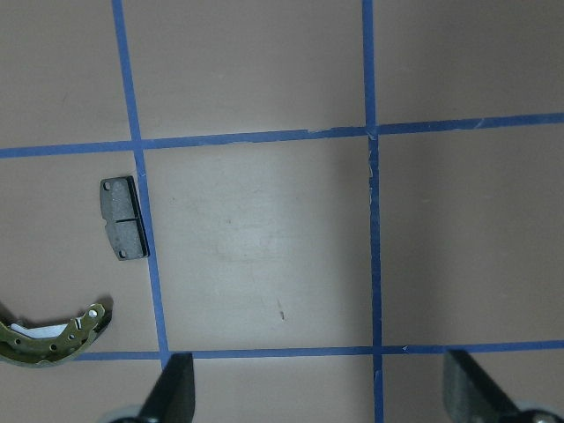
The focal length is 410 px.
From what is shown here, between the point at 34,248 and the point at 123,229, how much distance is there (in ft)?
0.365

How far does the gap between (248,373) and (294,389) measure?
57 mm

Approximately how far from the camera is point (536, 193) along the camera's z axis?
0.409m

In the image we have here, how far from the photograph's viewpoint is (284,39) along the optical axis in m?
0.395

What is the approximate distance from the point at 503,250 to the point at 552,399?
7.30 inches

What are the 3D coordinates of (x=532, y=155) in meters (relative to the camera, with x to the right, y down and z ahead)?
(0.245, -0.057, 0.402)

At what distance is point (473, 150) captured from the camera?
1.328 ft

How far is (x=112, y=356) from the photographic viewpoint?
1.558ft

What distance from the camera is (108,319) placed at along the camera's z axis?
1.504 ft

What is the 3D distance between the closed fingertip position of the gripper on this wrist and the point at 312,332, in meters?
0.304

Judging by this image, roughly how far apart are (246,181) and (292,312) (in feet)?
0.502

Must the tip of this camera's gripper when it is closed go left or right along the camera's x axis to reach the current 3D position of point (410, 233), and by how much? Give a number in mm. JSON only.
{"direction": "right", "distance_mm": 119}

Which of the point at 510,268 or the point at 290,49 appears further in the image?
the point at 510,268

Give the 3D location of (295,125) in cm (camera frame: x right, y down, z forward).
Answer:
(1.1, -8.8, 41.0)

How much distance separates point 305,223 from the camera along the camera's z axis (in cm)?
43.0

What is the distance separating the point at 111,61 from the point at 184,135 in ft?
0.334

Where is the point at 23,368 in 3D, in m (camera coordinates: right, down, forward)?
(-0.311, 0.186, 0.485)

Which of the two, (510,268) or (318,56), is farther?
(510,268)

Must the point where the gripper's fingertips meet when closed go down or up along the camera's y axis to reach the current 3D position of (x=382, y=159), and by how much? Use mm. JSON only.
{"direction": "up", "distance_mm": 112}

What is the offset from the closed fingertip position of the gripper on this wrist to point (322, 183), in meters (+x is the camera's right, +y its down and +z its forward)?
(0.027, -0.088, 0.260)

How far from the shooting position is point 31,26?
0.406m

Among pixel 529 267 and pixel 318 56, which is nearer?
pixel 318 56

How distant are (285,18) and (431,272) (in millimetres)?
296

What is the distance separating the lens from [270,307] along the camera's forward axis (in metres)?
0.451

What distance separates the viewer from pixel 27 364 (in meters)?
0.452
